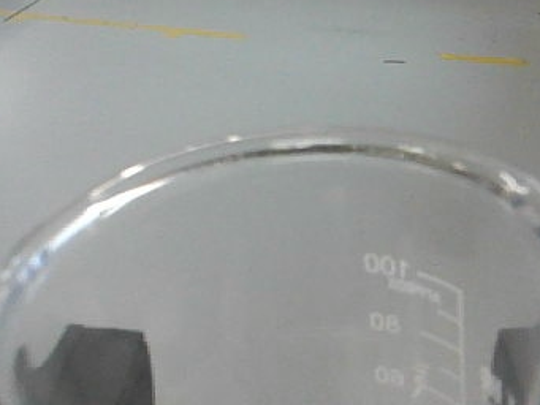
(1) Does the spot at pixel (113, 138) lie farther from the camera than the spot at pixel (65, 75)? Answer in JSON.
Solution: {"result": false}
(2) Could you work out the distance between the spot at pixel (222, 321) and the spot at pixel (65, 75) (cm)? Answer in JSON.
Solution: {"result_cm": 253.7}
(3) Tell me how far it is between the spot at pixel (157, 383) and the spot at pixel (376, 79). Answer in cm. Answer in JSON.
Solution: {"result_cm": 236.4}
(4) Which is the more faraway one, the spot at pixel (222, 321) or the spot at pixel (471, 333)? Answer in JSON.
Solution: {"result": "spot at pixel (222, 321)"}
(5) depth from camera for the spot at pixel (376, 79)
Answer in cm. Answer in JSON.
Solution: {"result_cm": 242.7}
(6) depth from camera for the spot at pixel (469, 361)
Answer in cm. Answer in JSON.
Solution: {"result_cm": 11.9}
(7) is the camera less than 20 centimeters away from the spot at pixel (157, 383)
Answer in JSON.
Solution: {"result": true}
